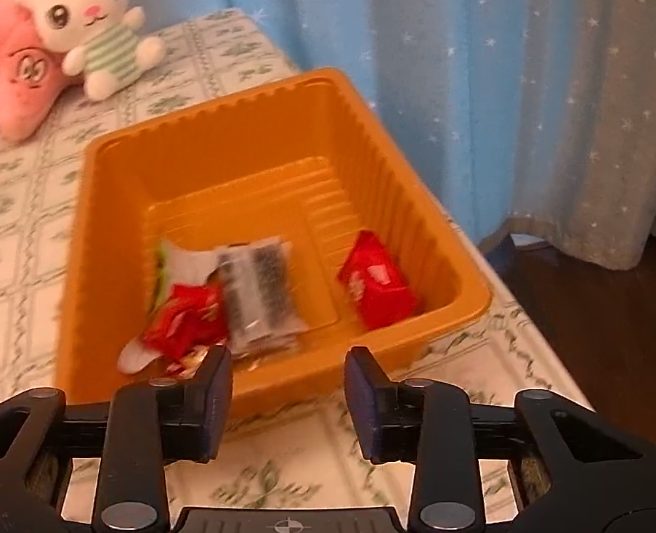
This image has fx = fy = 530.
[request] quick q: point (52, 440) under 4 cm from the cam? Yes or no?
[reply] no
[request] quick q: point (183, 397) under 20 cm from the cam? Yes or no?
[reply] yes
[request] quick q: point (19, 364) under 17 cm from the cam? Yes or no?
[reply] no
[request] quick q: point (146, 2) under 32 cm from the cam? Yes or no?
[reply] no
[request] quick q: point (74, 306) under 53 cm from the cam? Yes or no?
[reply] yes
[request] quick q: point (474, 200) under 300 cm from the cam? Yes or no?
[reply] yes
[request] Find the distance between point (569, 472) and the camera.
[reply] 6.6 cm
[request] Distance between point (569, 472) and point (183, 397) please
[reply] 6.7 cm
